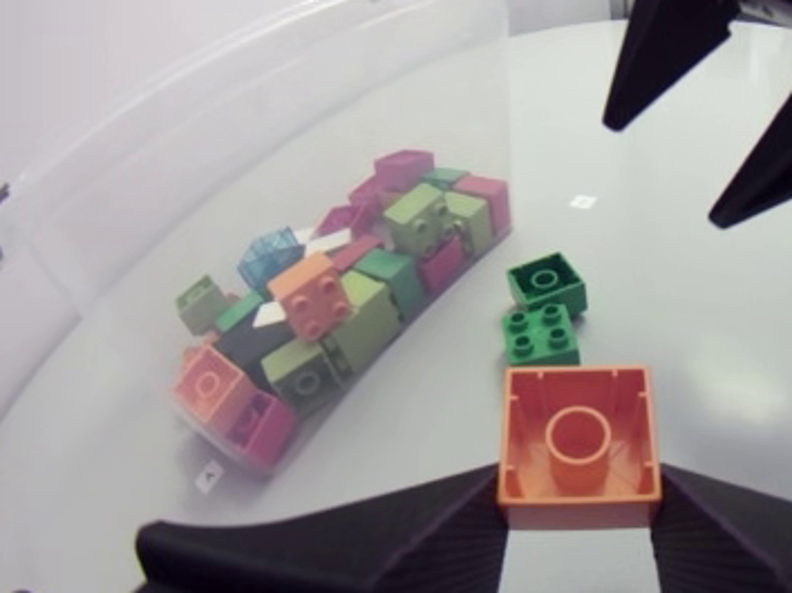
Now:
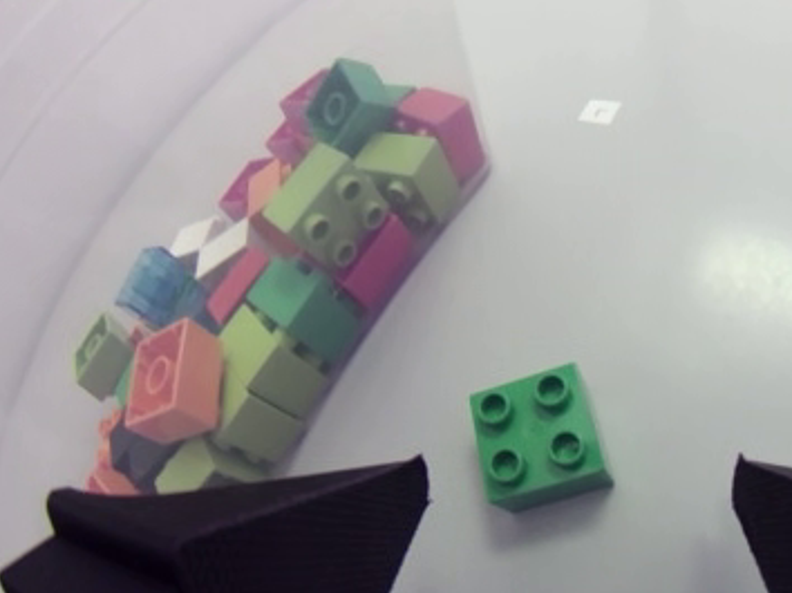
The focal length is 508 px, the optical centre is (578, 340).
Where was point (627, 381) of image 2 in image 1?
[590, 333]
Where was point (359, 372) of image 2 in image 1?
[418, 331]
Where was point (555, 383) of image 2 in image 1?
[551, 318]
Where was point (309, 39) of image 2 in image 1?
[442, 120]
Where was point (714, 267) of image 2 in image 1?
[645, 282]
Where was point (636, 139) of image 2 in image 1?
[603, 219]
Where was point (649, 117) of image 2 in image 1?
[612, 207]
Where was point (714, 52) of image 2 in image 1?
[658, 171]
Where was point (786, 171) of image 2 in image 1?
[694, 236]
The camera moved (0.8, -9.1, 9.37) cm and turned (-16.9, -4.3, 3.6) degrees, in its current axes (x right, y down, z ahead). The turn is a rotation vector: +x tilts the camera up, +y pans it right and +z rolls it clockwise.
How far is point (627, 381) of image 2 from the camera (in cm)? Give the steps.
Match in image 1: (590, 333)
Lens distortion: small
Without the rotation = (590, 333) rotated by (16.9, 4.3, -3.6) degrees = (625, 176)
Disparity in y = 176 - 381 = -205 px
Pixels from centre = 176 - 340 = -164 px
Depth = (focal length * move down - pixels from centre * move ahead) / disparity = (508 * (-9.1) - (-164) * 9.37) / (-205) = (-4622.8 - (-1536.68)) / (-205) = -3086.12 / (-205) = 15.1 cm
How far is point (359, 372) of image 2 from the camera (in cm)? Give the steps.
Match in image 1: (418, 331)
Lens distortion: too large to triangulate
Estimated depth: about 17.1 cm
